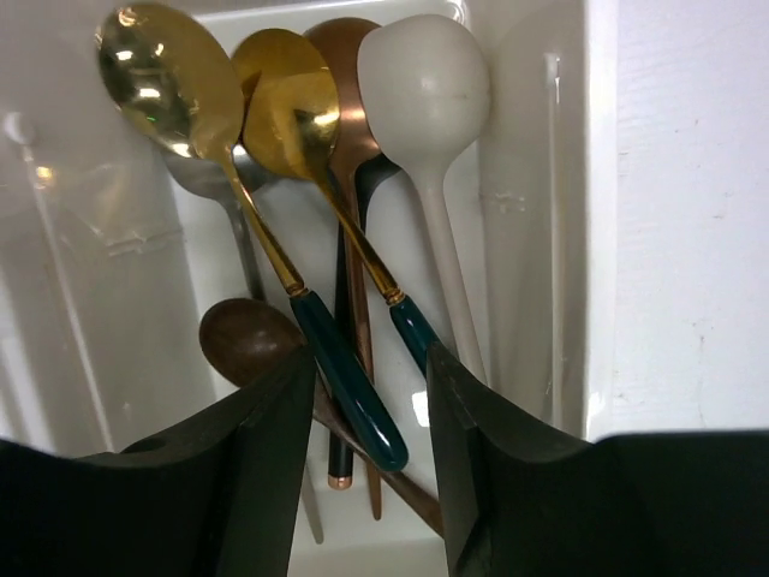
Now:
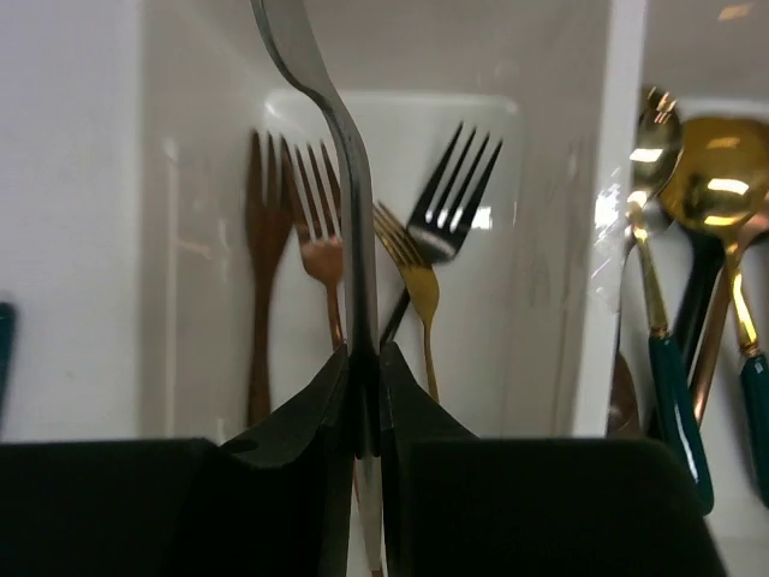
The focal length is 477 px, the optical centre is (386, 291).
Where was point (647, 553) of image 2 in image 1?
on the gripper
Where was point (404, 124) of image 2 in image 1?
out of view
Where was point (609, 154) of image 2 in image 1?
out of view
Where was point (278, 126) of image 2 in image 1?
out of view
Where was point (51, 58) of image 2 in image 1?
out of view
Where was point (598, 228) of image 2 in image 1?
out of view
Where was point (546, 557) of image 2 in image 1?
on the gripper
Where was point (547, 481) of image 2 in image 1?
on the gripper
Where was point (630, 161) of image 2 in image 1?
out of view
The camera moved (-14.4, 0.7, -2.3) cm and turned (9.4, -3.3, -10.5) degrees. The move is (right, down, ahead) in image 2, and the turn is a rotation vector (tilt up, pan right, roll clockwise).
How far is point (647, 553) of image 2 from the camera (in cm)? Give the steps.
In image 1: it moves with the camera, so can't triangulate
Estimated depth ≈ 2.9 cm
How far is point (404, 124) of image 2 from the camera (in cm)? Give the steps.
In image 1: out of view, so can't triangulate
Estimated depth ≈ 21.5 cm
